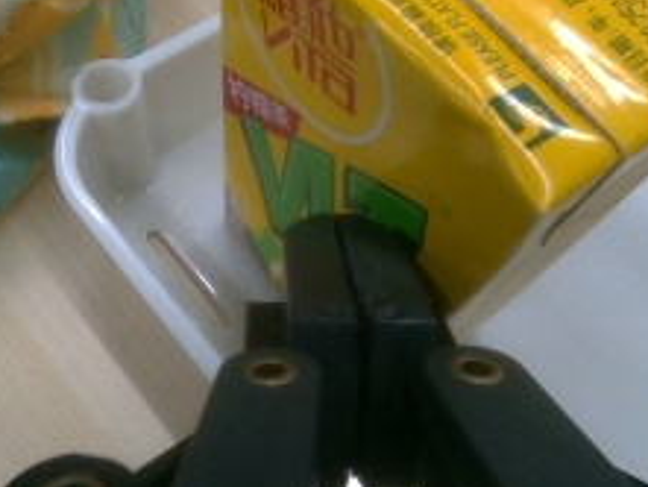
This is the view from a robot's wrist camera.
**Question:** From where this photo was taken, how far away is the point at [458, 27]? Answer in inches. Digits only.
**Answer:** 2.7

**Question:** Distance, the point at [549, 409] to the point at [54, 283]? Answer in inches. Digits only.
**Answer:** 5.4

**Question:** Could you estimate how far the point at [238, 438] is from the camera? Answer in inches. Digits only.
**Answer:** 2.3

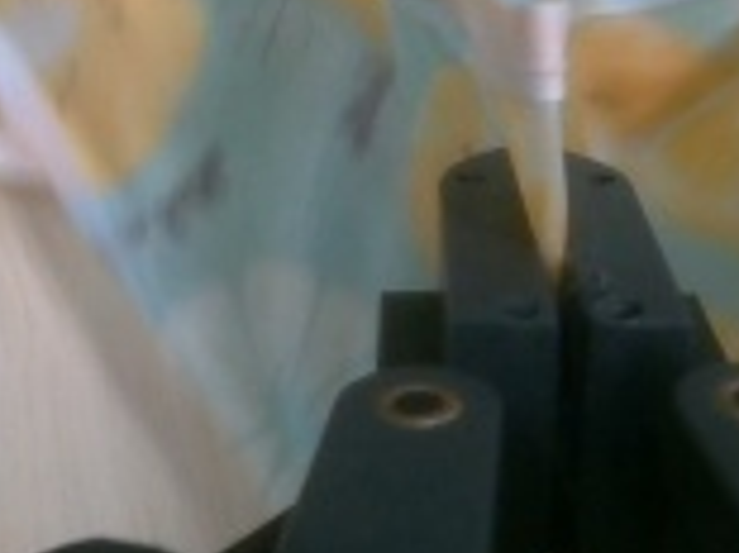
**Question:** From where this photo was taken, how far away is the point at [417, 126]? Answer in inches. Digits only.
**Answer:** 5.5

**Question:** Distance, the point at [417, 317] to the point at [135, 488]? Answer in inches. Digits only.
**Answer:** 3.3

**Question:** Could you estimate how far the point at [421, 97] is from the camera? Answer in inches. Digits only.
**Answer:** 5.4

